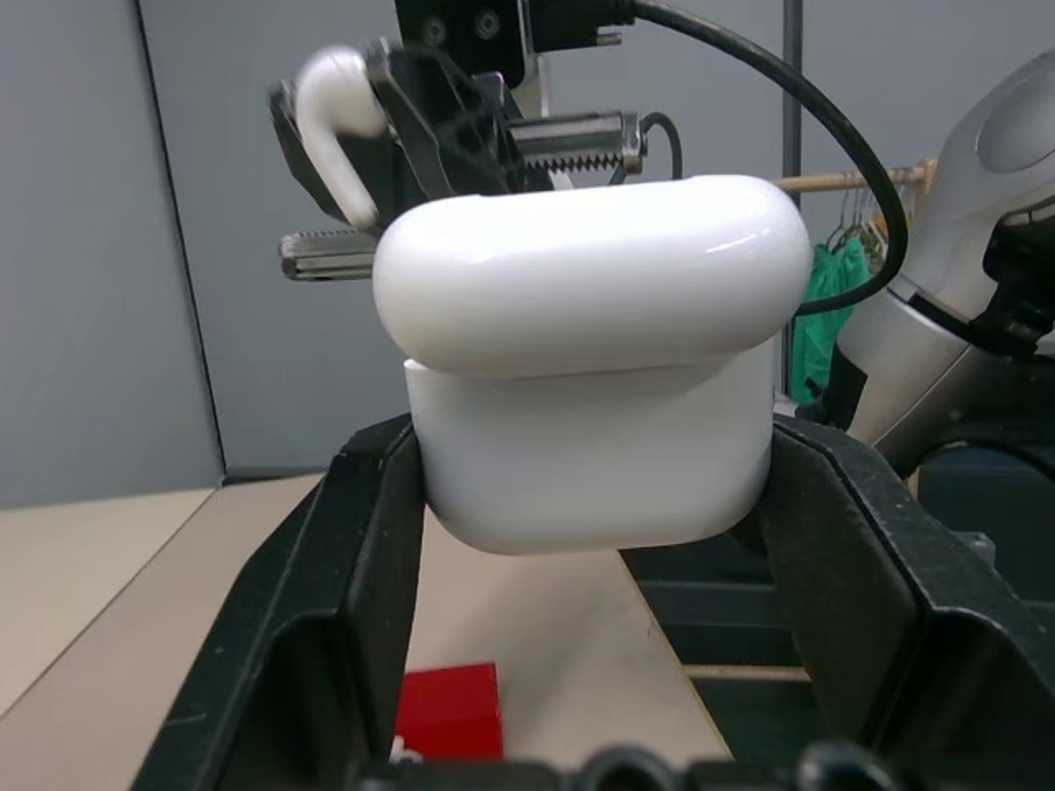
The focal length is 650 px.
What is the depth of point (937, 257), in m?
0.268
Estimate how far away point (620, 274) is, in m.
0.070
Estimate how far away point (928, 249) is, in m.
0.272
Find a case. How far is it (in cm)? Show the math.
Location: (594, 371)
Endpoints: (408, 384), (774, 352)
Apparent span = √((774 - 408)² + (384 - 352)²) = 367 px
True span ≈ 4.8 cm
Depth = focal length × true span / apparent span = 650 × 4.8 / 367 = 8.5 cm
